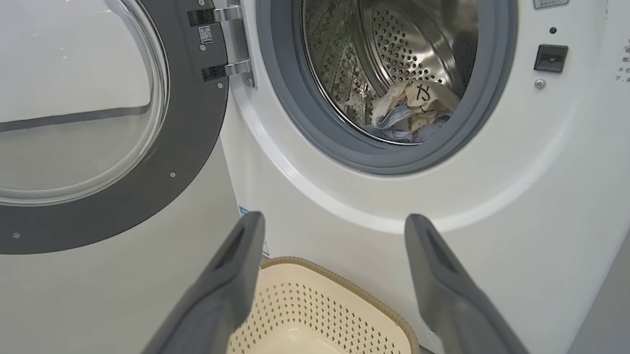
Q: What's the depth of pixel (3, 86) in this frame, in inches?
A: 13.2 inches.
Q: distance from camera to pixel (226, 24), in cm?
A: 46.7 centimetres.
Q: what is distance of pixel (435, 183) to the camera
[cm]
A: 40.5 centimetres.
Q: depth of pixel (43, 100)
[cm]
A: 36.5 centimetres.
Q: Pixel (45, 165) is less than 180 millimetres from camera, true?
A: No.
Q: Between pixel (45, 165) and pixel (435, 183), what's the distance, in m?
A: 0.437 metres.
